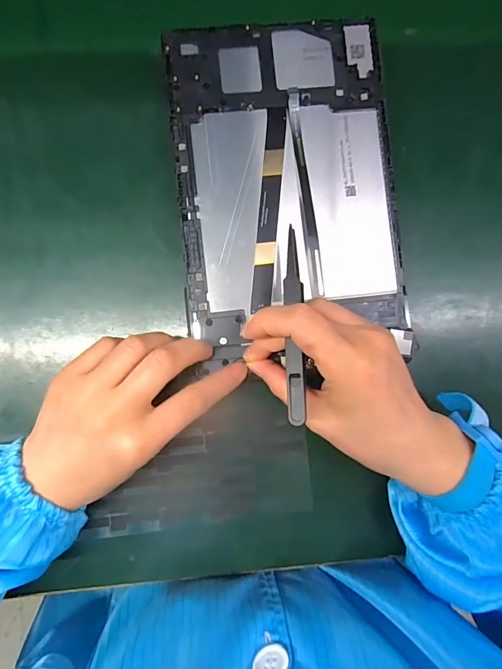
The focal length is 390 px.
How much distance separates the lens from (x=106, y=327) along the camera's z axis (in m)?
0.290

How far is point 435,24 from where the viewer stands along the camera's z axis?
32.0 cm

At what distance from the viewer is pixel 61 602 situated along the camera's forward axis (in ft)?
1.084

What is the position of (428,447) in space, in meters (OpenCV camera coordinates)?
(0.102, 0.064, 0.224)

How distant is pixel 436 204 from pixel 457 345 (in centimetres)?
11.0

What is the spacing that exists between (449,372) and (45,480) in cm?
28.7

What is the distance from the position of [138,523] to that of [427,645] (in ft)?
0.646

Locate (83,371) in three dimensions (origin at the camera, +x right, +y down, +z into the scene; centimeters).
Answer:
(-9.8, 2.2, 23.1)

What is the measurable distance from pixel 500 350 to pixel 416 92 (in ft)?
0.706

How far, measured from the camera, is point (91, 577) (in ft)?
0.945

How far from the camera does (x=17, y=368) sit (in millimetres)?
286

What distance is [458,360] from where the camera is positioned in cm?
30.0

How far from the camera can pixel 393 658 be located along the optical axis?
0.213 m

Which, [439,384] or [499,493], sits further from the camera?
[439,384]

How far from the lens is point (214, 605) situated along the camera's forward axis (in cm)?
24.6

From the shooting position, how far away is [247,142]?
0.275 m

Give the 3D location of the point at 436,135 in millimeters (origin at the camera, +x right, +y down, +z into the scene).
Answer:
(146, -156, 308)

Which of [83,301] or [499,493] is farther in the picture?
[83,301]

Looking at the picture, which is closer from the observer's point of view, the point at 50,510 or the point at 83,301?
the point at 50,510

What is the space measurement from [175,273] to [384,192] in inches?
6.39

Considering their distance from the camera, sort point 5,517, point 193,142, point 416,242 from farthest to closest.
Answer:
point 416,242 → point 193,142 → point 5,517

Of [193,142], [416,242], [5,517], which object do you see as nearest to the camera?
[5,517]

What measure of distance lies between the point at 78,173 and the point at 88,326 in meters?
0.116
